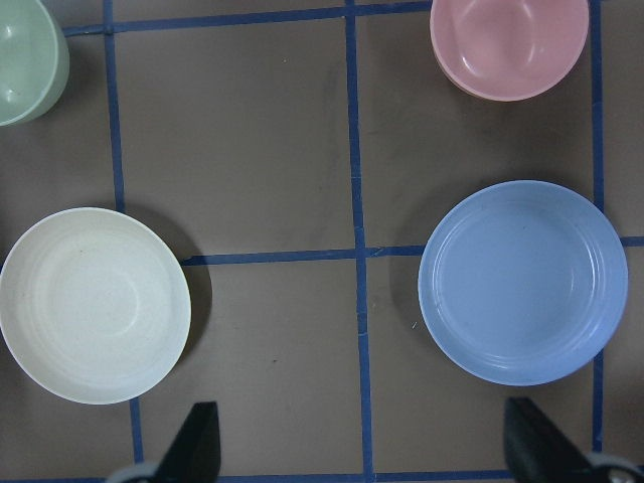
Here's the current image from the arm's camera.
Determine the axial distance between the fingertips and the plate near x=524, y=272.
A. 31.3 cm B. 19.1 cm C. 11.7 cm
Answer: A
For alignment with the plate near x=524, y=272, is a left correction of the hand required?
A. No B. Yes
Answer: A
